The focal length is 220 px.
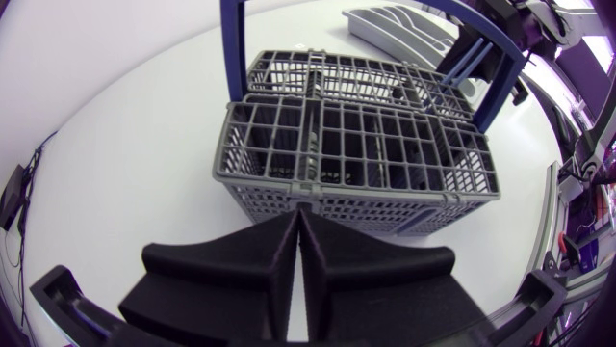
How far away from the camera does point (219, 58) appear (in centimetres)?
41.0

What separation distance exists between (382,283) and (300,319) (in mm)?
194

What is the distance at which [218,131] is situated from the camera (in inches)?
11.80

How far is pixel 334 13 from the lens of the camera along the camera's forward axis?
0.553 meters

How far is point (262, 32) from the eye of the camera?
1.549ft

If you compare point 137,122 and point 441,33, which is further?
point 441,33

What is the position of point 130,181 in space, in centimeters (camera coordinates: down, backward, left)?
(3.6, -25.3, 25.1)

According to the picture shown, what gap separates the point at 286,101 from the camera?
16.6 cm

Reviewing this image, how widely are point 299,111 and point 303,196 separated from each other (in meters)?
0.070

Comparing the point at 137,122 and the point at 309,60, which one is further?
the point at 137,122

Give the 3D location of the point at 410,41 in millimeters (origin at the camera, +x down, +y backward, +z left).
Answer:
(-268, -408, -259)

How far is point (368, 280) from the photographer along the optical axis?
1.39 inches

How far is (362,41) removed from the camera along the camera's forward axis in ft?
1.472

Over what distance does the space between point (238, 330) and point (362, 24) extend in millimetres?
523

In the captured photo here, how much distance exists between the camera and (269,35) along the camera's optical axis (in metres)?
0.462

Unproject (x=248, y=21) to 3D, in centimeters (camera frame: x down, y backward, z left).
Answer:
(-38.0, -51.7, 14.1)

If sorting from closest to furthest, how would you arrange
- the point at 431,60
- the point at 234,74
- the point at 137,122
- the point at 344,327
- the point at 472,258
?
the point at 344,327 < the point at 234,74 < the point at 472,258 < the point at 137,122 < the point at 431,60

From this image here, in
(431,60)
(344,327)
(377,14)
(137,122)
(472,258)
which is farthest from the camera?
(377,14)

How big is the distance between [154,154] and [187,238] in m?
0.147

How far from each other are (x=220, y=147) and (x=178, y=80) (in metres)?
0.341

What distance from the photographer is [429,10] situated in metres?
0.691

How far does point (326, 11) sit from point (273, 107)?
581mm

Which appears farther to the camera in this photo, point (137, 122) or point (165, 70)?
point (165, 70)
